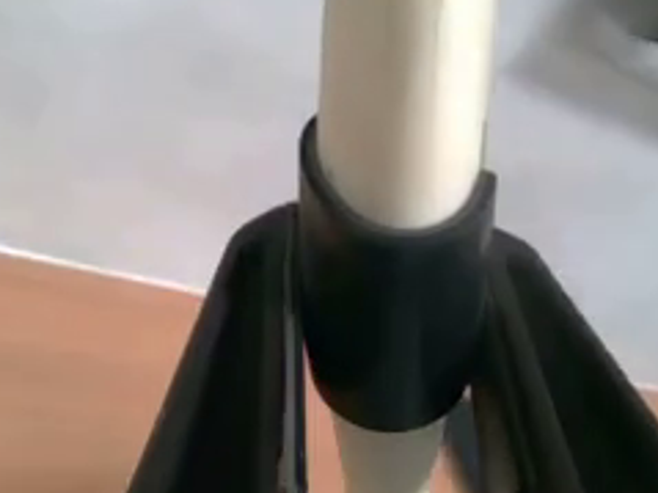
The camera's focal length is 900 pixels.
Between the surface at x=150, y=320 and the surface at x=125, y=400, the distance is 94 mm.
Between the surface at x=505, y=122 and the surface at x=631, y=139, the distance is 137 mm.
Between the surface at x=262, y=108 and the surface at x=249, y=75, the distance is 34 mm.
Of the surface at x=262, y=108 and the surface at x=631, y=139, the lower depth value goes to the surface at x=262, y=108.
The surface at x=194, y=9 is at a depth of 635 mm.
Relative to the camera, the surface at x=249, y=75 sits at a depth of 683 mm.
Relative to the camera, the surface at x=150, y=320 sits at a depth of 727 mm.
